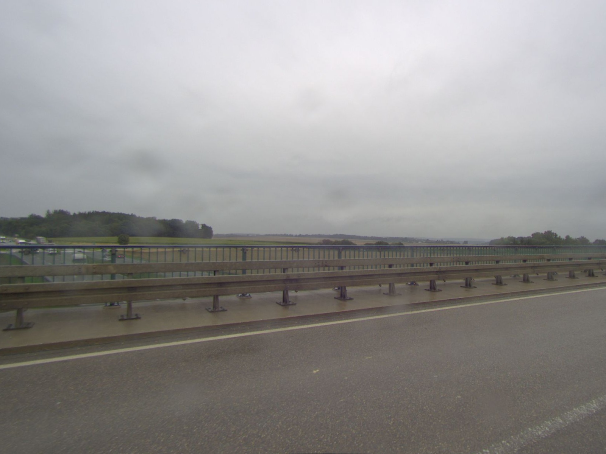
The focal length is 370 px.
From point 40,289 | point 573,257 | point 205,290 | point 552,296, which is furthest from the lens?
point 573,257

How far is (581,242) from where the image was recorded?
1423 centimetres

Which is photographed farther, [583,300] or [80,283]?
[583,300]

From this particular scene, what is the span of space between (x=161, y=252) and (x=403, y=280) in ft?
19.9

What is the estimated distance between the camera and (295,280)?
23.0 feet

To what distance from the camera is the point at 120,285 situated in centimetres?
572

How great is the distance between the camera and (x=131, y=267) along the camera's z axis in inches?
233

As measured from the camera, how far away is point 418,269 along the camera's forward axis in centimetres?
850

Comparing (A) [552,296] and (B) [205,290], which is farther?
(A) [552,296]

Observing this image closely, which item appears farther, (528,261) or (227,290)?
(528,261)

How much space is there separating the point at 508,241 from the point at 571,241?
13.0 ft

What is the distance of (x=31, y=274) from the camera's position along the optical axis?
5393mm

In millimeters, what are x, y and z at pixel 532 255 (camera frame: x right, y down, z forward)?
(8010, 974, 12491)

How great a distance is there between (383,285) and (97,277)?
6.04 meters

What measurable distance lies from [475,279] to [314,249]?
5238 millimetres

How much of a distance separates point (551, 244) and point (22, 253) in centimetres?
1516

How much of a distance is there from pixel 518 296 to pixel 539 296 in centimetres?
47

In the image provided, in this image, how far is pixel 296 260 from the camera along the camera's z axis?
7.25 metres

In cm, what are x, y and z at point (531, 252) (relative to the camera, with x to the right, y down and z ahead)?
(707, 75, 1105)

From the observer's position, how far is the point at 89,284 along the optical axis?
5470 millimetres

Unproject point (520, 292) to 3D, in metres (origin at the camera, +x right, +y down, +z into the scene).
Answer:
(5.36, 1.56, 8.81)

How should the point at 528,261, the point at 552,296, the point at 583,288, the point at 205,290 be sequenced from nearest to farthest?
the point at 205,290 → the point at 552,296 → the point at 583,288 → the point at 528,261

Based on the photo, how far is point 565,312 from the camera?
6.51 meters
